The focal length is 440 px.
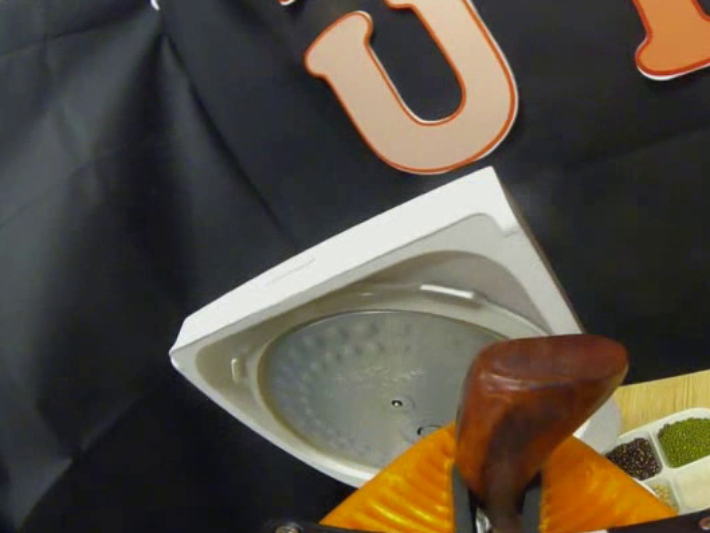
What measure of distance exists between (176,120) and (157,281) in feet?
1.184

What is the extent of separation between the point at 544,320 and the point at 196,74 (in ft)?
2.891

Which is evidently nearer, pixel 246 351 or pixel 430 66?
pixel 246 351

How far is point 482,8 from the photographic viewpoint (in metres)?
0.413

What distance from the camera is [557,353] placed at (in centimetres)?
7.7

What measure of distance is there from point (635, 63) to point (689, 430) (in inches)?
18.78

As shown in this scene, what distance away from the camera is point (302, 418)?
26.0 centimetres

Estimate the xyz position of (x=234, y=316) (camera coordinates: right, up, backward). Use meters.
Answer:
(-0.061, -0.028, -0.208)

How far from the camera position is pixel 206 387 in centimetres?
24.6

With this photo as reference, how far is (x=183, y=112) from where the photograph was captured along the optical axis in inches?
31.40

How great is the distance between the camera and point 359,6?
516 mm

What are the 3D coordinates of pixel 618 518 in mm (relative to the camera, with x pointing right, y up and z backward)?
(52, -69, -69)

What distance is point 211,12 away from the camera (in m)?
0.702

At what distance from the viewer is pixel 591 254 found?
1.700ft

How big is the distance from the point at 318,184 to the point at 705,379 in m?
0.709

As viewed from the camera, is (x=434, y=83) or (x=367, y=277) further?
(x=434, y=83)

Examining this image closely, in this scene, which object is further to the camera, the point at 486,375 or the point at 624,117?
the point at 624,117

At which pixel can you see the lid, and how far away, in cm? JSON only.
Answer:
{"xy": [379, 352], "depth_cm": 20.9}
